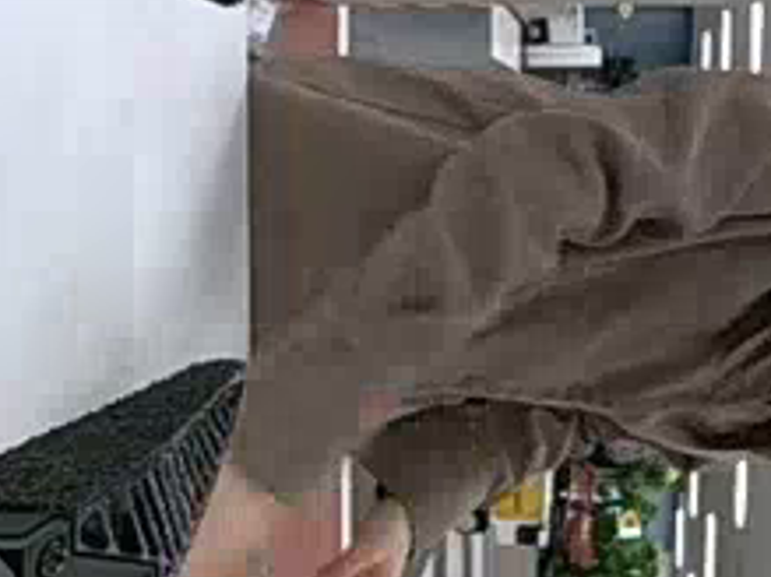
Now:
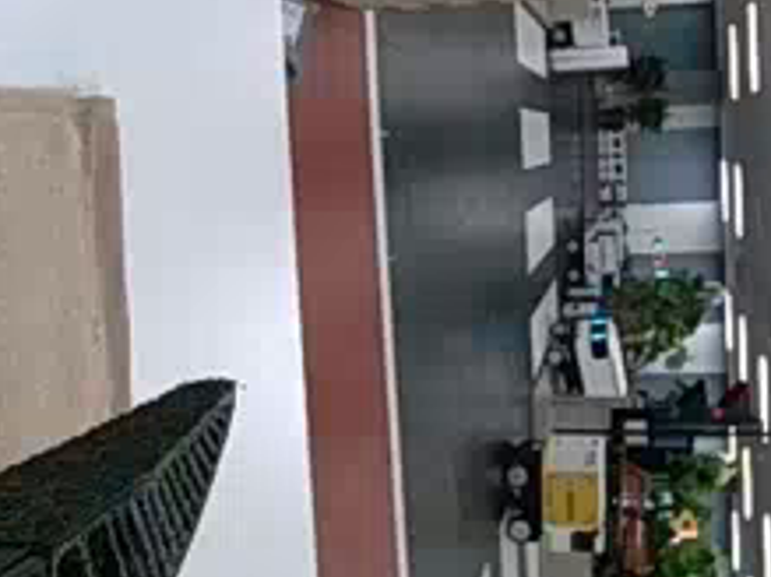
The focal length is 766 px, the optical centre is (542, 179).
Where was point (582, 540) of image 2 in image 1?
[527, 533]
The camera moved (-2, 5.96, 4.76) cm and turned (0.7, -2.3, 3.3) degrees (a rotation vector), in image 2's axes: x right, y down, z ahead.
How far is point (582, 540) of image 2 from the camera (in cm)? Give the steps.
Same point in image 1: (527, 533)
Lens distortion: small
With the camera's turn undone = (527, 533) rotated by (-0.7, 2.3, -3.3) degrees = (579, 544)
Disparity in y = 544 - 540 = 4 px, too small to triangulate
Depth by eye ~ 522.9 cm
